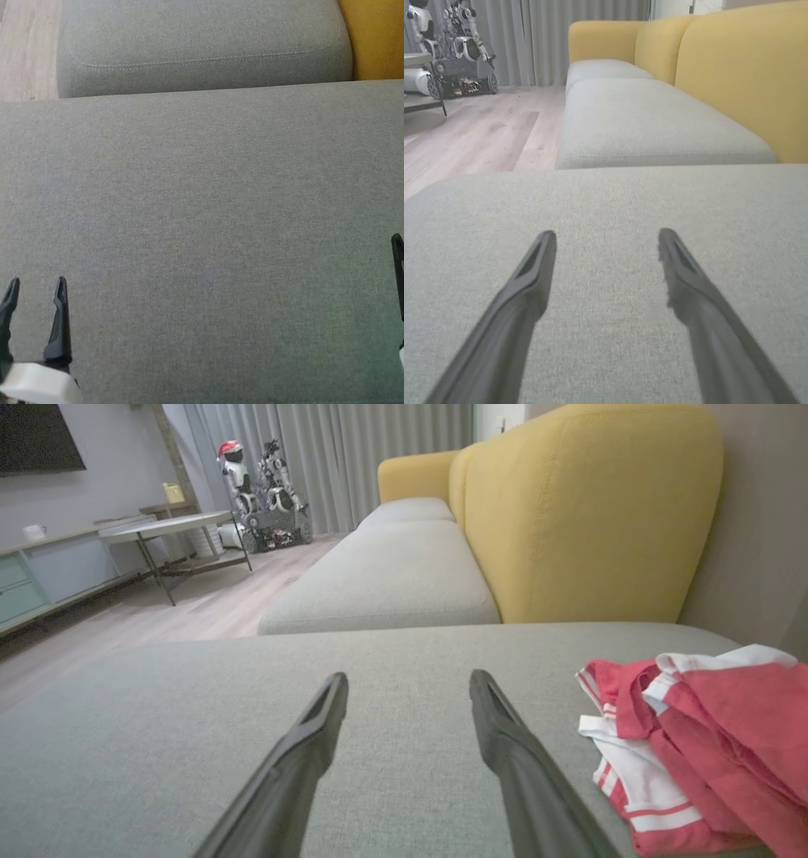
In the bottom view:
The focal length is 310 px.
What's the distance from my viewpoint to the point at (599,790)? 0.228 meters
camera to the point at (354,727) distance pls 0.303 meters
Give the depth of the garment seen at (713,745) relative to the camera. 0.186 meters
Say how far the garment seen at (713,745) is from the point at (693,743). 0.012 meters
